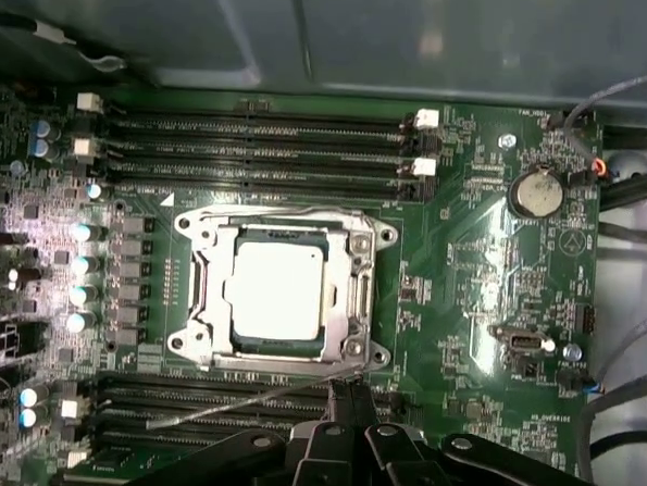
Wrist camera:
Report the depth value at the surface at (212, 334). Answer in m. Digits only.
0.196
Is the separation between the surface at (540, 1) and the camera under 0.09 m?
No.
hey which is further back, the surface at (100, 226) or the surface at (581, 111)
surface at (100, 226)
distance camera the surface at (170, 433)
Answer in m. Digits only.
0.197
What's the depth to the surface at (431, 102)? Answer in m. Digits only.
0.198
